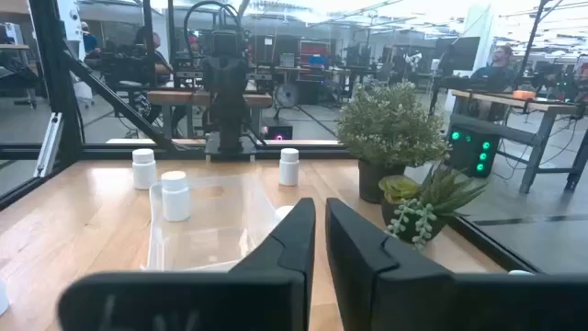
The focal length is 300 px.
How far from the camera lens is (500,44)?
341.6 centimetres

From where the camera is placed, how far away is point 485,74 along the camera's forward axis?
339.0 cm

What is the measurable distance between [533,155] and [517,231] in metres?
1.244

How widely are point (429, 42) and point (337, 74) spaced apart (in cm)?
133.1

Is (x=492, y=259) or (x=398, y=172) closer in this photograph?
(x=492, y=259)

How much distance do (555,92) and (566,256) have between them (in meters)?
1.907

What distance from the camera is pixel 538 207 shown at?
2.846 m

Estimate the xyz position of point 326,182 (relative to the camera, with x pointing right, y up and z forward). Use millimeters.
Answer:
(71, -35, 648)

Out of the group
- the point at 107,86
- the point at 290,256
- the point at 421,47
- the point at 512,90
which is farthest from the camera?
the point at 421,47

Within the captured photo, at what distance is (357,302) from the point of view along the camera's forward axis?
0.075 m

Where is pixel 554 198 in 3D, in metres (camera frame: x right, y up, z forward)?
(2.692, -0.328, 3.053)

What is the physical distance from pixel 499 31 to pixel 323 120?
2.379 metres

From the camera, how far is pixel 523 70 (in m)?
3.284

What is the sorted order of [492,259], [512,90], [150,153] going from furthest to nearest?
1. [512,90]
2. [150,153]
3. [492,259]

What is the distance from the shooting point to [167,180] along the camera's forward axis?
0.440 m

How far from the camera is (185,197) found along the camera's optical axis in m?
0.450

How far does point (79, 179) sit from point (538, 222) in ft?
10.671

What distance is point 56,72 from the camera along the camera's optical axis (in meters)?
0.628

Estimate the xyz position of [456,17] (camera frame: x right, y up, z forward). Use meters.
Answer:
(2.196, 2.006, 4.002)

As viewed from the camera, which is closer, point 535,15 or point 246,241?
point 246,241

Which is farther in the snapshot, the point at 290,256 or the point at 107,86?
the point at 107,86

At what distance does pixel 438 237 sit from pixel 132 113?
670mm

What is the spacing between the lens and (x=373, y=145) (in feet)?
1.566
